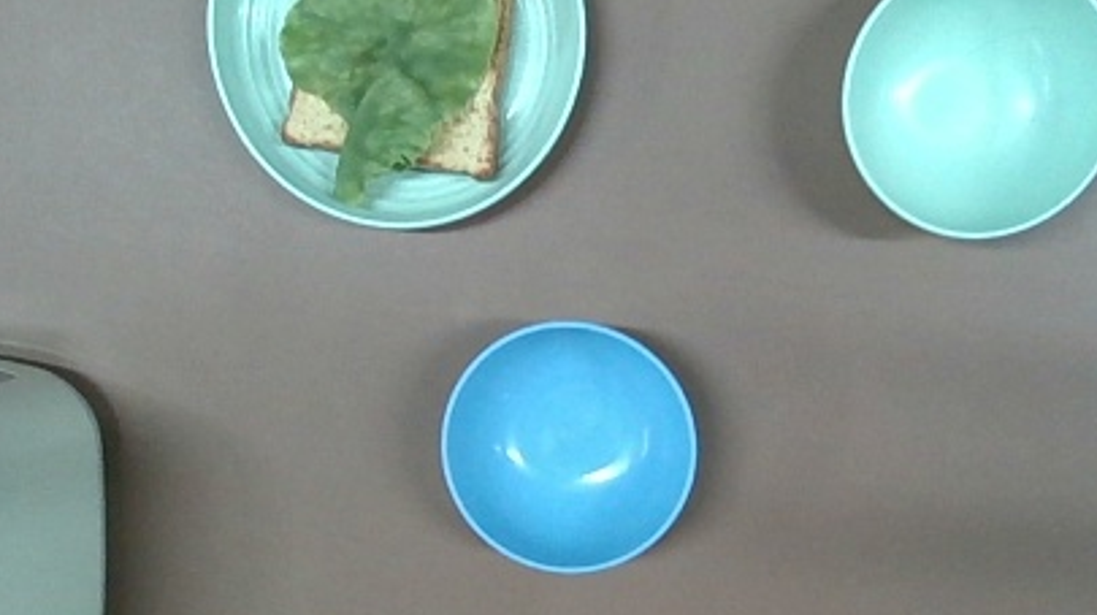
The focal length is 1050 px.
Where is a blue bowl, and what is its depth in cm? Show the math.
Pixel: (570, 440)
Edge pixels: (442, 448), (694, 448)
Size in pixels = 694 - 442 = 252 px
Real size ~ 13.5 cm
Distance from the camera = focal length * real size / size in pixels = 1050 * 13.5 / 252 = 56.2 cm
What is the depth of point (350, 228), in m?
0.591
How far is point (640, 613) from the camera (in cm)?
62.8
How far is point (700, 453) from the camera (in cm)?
60.7
